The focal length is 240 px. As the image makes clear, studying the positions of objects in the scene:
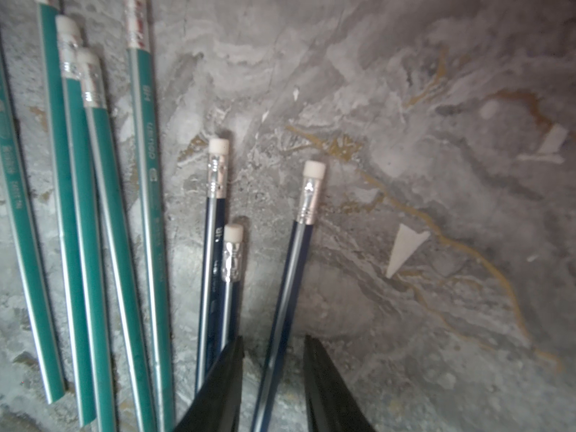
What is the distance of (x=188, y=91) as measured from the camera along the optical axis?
0.285 feet

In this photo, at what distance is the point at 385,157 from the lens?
8.3cm

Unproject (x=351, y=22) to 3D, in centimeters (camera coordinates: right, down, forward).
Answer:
(2.0, -5.7, 7.8)

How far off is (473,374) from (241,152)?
0.112 m

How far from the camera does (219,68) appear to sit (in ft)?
0.277

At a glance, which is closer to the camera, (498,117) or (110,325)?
(498,117)

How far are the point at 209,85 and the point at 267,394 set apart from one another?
114 millimetres

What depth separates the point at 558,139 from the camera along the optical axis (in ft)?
0.253

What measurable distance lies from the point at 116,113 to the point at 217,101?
0.135ft

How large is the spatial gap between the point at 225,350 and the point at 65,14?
13.1 cm

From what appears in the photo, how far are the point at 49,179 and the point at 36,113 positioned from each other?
0.084 ft

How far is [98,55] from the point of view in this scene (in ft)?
0.291

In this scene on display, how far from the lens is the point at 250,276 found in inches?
3.75

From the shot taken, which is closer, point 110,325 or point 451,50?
point 451,50

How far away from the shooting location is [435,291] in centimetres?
8.8

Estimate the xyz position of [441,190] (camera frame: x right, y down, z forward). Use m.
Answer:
(0.050, -0.008, 0.083)

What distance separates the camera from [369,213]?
0.086 m

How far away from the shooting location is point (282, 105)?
8.4 centimetres

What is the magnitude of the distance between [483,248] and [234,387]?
9.1cm

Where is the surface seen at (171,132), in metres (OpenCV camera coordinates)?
(-0.045, -0.030, 0.090)

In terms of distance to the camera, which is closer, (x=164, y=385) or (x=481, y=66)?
(x=481, y=66)
